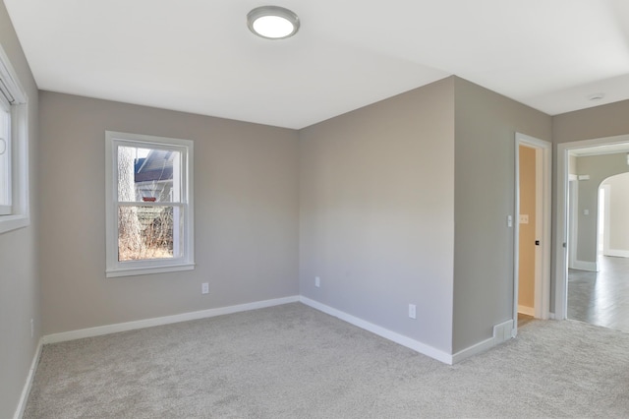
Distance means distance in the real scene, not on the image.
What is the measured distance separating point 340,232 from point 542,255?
238 centimetres

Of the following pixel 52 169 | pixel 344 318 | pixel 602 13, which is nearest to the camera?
pixel 602 13

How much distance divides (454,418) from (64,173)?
12.7 ft

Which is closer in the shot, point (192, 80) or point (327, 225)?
point (192, 80)

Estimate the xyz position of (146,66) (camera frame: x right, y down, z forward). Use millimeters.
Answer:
(-1321, -1127, 2750)

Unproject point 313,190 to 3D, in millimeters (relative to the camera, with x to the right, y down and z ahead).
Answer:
(-20, -255, 4645)

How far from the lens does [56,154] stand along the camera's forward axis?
3344mm

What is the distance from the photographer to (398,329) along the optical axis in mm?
3393

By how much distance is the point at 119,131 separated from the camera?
3639mm

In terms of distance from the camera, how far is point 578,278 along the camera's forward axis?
250 inches

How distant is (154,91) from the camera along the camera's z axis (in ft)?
11.0

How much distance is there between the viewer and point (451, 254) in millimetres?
2926

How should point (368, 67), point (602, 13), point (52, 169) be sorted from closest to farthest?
point (602, 13) → point (368, 67) → point (52, 169)

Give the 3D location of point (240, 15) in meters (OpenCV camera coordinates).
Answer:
(-0.43, -1.12, 2.01)

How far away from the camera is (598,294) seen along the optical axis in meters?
5.23

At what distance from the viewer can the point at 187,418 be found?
2152mm

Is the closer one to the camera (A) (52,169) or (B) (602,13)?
(B) (602,13)

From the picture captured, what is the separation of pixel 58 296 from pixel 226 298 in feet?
5.57

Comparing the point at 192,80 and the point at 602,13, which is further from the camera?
the point at 192,80

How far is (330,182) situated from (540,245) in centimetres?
258

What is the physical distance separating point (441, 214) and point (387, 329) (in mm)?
1313

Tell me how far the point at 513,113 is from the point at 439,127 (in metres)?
1.08

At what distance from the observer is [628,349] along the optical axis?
126 inches
